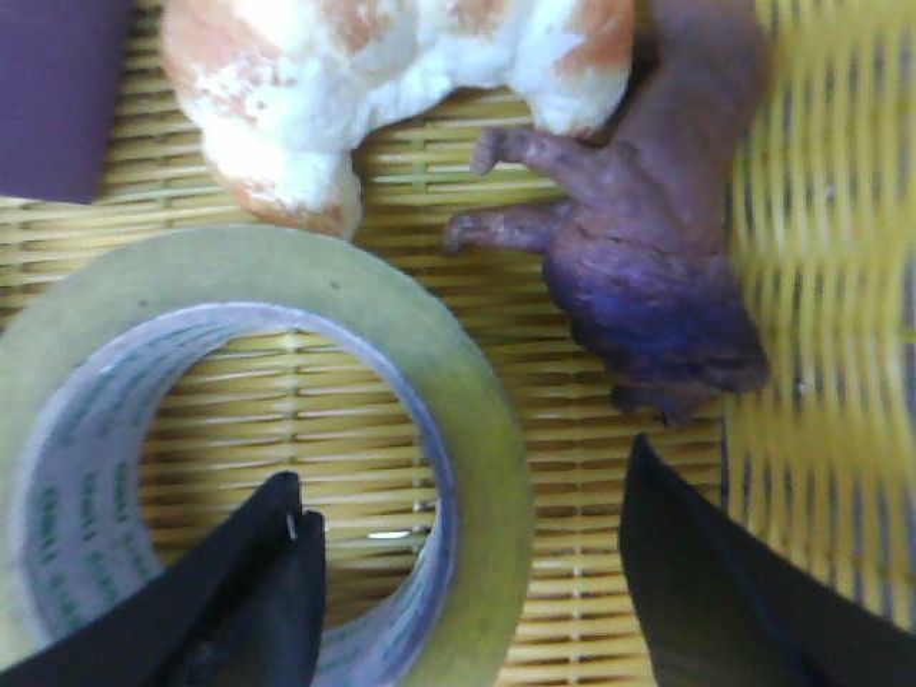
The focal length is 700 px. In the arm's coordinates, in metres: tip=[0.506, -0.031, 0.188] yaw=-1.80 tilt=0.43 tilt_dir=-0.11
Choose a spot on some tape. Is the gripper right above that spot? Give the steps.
Tape: at (93, 357)
Where the gripper would land: (475, 504)
Gap right in the picture ≈ -0.069 m
Gap up in the picture ≈ 0.029 m
Picture right, in the arm's axes = (cos(yaw), sin(yaw)) = (cos(-1.80), sin(-1.80)) = (-0.227, -0.974)
Picture up, in the arm's axes = (-sin(yaw), cos(yaw)) = (0.974, -0.227)
Move = gap right × picture right + gap up × picture up = -0.069 × (-0.227, -0.974) + 0.029 × (0.974, -0.227) = (0.044, 0.061) m
New position = tip + move = (0.506, -0.031) + (0.044, 0.061) = (0.550, 0.030) m
Length of the move = √(0.044² + 0.061²) = 0.075 m
Lined up (within 0.02 m)? 0.075 ≥ 0.02, so no
